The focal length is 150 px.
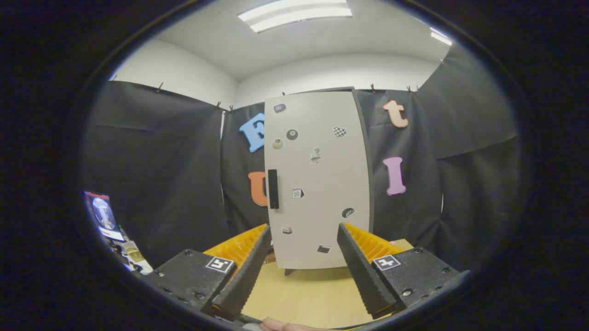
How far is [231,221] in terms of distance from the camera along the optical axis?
1.138 metres

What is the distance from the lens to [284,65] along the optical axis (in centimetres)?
136.2

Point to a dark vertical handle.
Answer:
(273,189)

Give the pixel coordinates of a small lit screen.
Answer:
[103, 216]

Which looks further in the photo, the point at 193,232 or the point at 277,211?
the point at 193,232

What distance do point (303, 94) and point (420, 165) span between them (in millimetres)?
1014

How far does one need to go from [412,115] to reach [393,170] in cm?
55.1

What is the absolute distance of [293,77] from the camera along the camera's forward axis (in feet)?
4.245

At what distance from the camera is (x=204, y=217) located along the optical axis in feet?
3.058

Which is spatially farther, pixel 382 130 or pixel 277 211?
pixel 382 130

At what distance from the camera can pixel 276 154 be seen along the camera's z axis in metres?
0.366

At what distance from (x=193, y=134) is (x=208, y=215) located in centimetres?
75.6

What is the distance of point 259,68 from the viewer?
4.724 feet

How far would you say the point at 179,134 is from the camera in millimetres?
820

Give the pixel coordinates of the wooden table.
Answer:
(303, 294)

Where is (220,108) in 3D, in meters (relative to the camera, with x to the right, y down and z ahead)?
(-0.766, -0.661, 1.186)

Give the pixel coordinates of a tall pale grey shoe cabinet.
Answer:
(317, 184)

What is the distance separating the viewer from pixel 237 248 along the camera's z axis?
93 millimetres

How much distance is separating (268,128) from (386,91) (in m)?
1.158

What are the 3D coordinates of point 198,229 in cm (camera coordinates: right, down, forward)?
(-77.4, 55.2, 84.4)

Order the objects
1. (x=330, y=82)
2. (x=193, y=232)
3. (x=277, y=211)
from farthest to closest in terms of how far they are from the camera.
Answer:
(x=330, y=82) > (x=193, y=232) > (x=277, y=211)
